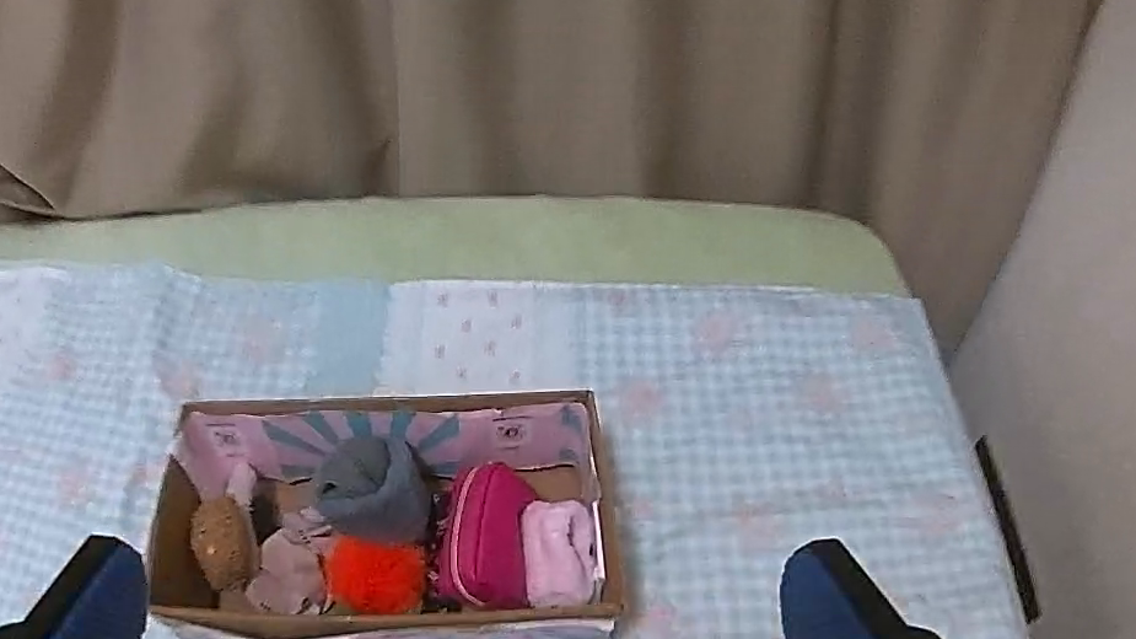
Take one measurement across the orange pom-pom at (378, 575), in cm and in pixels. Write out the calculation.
Physical span ≈ 7.2 cm
Opposite edges: (322, 575), (425, 575)
Span in pixels = 425 − 322 = 103 px
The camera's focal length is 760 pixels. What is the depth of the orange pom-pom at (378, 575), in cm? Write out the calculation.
Distance = focal length × physical span ÷ span in pixels = 760 × 7.2 ÷ 103 = 53.1 cm
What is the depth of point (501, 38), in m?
0.73
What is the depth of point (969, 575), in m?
0.48
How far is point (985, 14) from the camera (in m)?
0.61
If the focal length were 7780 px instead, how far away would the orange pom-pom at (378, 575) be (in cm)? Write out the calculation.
Distance = focal length × physical span ÷ span in pixels = 7780 × 7.2 ÷ 103 = 543.8 cm
